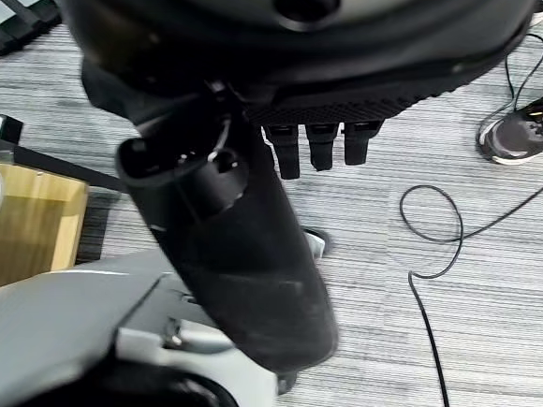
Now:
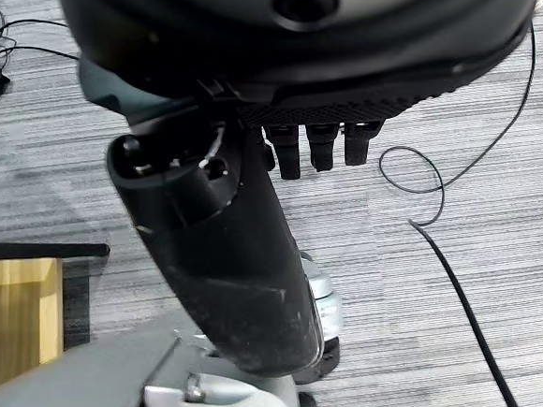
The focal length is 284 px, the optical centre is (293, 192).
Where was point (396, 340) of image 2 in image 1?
[387, 331]
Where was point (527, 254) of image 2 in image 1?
[538, 277]
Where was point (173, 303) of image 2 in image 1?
hidden
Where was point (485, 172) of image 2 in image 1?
[513, 188]
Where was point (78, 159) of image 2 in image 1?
hidden
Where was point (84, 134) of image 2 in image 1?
hidden
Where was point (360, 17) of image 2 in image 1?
on the gripper
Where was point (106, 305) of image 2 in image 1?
[119, 239]
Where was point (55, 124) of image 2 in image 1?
hidden
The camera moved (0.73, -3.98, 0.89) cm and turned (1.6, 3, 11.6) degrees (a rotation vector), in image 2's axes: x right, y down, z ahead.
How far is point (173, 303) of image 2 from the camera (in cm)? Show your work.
Same point in image 1: hidden, so can't triangulate
Estimated depth ≈ 60.2 cm
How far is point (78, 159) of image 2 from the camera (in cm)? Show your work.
Same point in image 1: hidden, so can't triangulate
Estimated depth ≈ 66.6 cm
